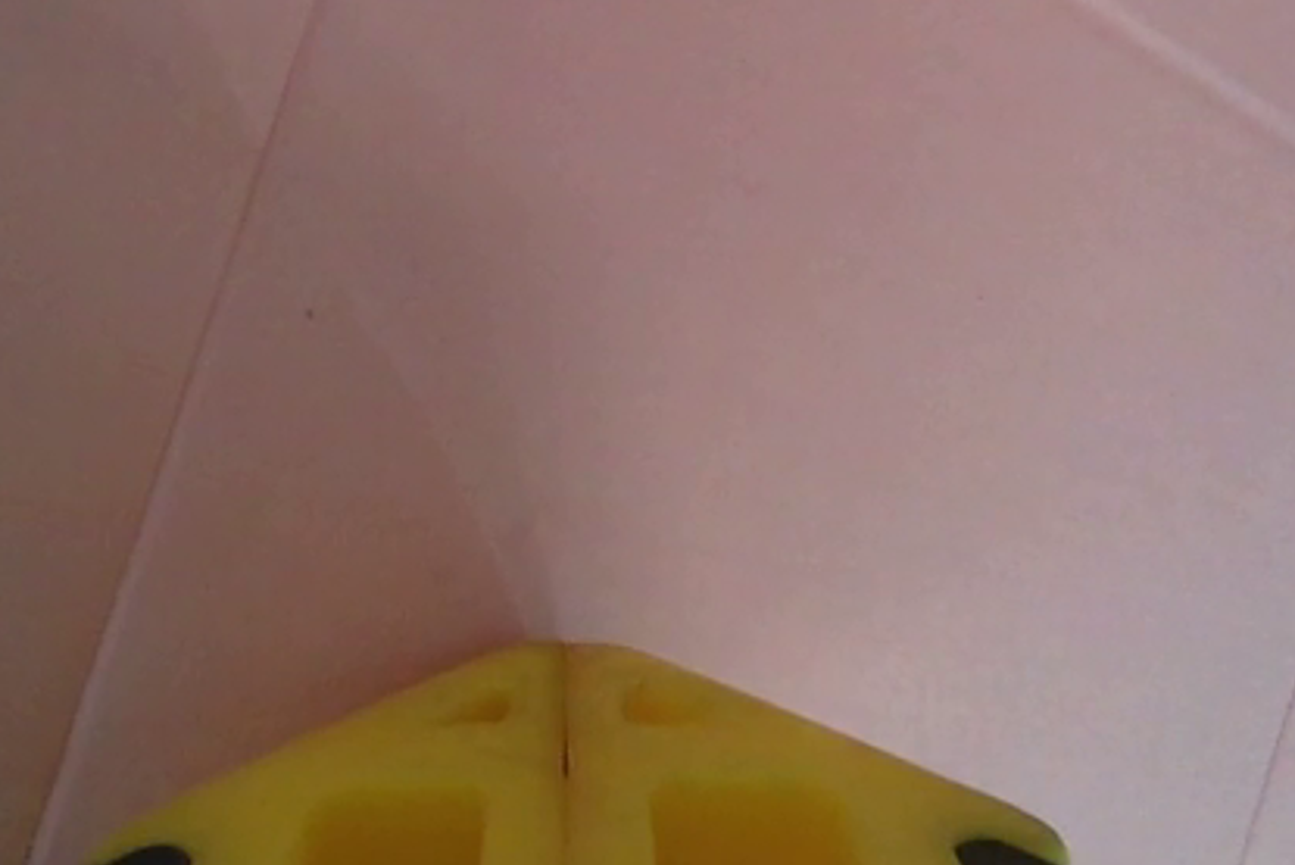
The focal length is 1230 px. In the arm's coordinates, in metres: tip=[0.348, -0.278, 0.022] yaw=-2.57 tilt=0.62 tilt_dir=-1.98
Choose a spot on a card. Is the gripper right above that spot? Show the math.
Card: at (822, 123)
Where the gripper would land: (558, 710)
Error right in the picture ≈ 0.023 m
Error up in the picture ≈ 0.045 m
Picture right, in the arm's axes = (cos(yaw), sin(yaw)) = (cos(-2.57), sin(-2.57)) = (-0.841, -0.541)
Picture up, in the arm's axes = (-sin(yaw), cos(yaw)) = (0.541, -0.841)
Move = error right × picture right + error up × picture up = 0.023 × (-0.841, -0.541) + 0.045 × (0.541, -0.841) = (0.005, -0.050) m
New position = tip + move = (0.348, -0.278) + (0.005, -0.050) = (0.353, -0.328) m
Length of the move = √(0.005² + (-0.050)²) = 0.050 m
Lined up (within 0.02 m)? 0.050 ≥ 0.02, so no
